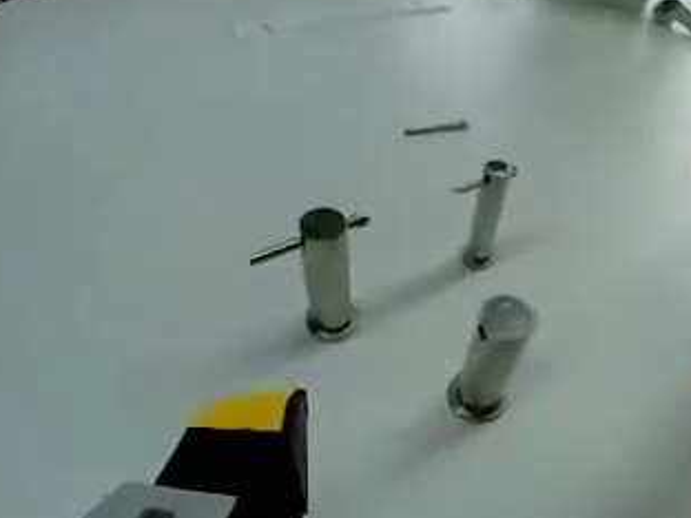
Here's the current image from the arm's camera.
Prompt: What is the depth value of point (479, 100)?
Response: 39 cm

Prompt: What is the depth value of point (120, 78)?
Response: 42 cm

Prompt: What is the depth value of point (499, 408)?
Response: 20 cm

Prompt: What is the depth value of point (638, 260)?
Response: 26 cm

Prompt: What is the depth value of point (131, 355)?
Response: 22 cm

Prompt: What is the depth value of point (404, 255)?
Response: 26 cm

